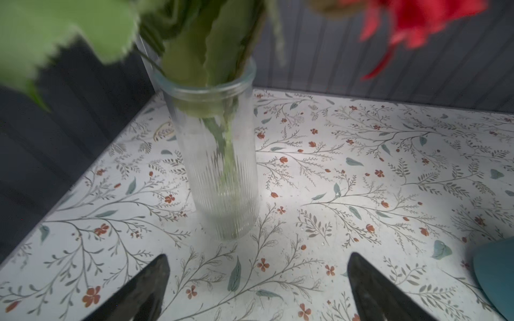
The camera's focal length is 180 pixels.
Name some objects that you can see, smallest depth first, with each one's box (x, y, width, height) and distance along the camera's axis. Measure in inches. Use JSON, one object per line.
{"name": "clear glass vase", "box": [155, 59, 104, 181], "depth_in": 5.1}
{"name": "red flower", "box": [82, 286, 19, 22], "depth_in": 7.9}
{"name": "red flower", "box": [94, 223, 15, 13], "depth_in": 9.8}

